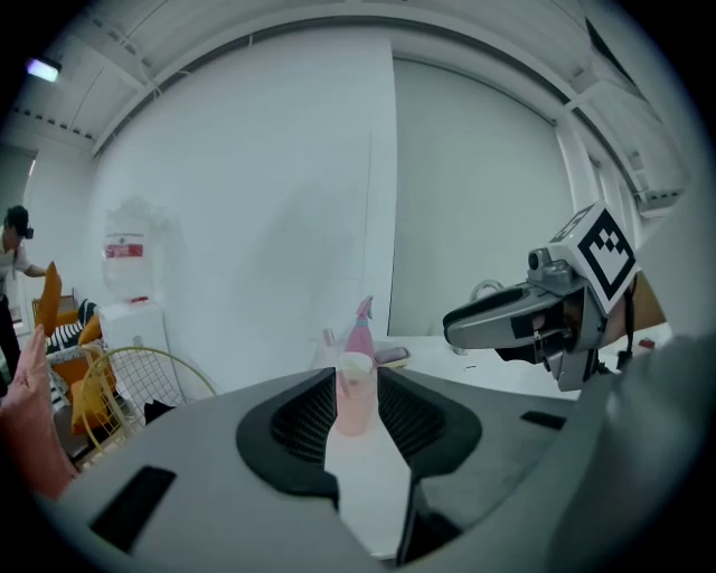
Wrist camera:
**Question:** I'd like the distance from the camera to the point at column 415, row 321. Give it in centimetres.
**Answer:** The point at column 415, row 321 is at a depth of 71.3 centimetres.

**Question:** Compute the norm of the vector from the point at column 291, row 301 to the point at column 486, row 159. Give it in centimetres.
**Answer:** The estimated distance from the point at column 486, row 159 to the point at column 291, row 301 is 119.1 centimetres.

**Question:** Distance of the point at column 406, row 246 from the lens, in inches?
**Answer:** In camera coordinates, the point at column 406, row 246 has a depth of 27.1 inches.

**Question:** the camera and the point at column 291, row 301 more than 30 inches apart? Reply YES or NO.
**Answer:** NO.

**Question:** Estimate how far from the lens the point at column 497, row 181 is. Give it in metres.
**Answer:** The point at column 497, row 181 is at a depth of 0.671 metres.

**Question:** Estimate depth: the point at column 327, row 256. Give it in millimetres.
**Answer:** The point at column 327, row 256 lies at roughly 540 millimetres from the camera.

